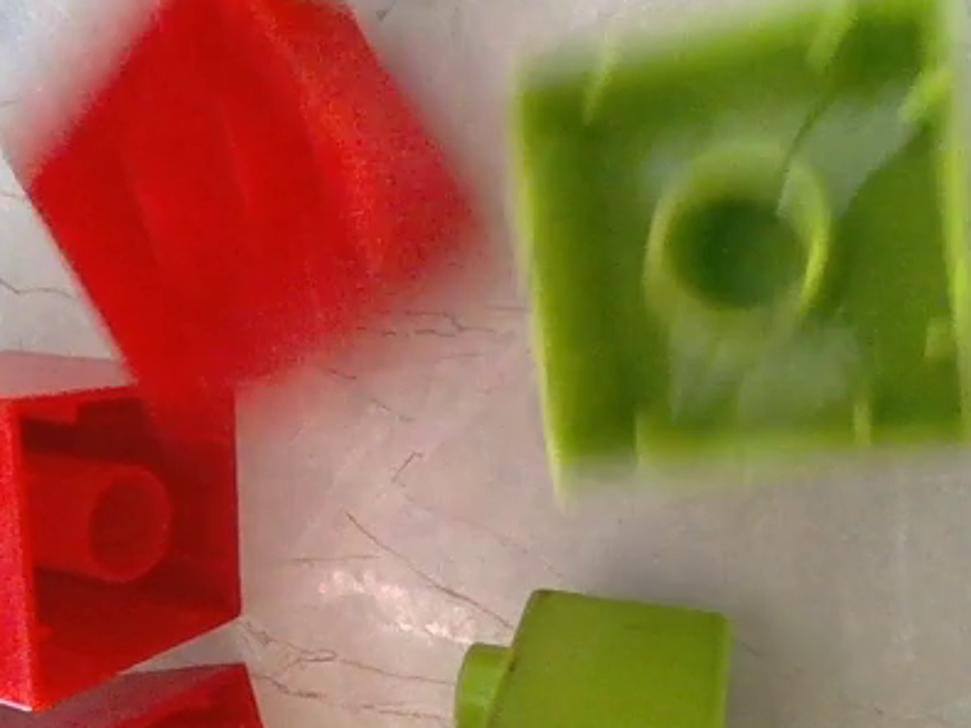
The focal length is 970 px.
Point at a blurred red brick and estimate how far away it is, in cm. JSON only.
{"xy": [237, 173], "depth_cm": 8.4}
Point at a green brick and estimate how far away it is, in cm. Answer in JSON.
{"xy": [753, 222], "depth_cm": 7.2}
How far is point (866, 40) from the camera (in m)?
0.066
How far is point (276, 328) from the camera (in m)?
0.087
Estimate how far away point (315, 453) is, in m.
0.114
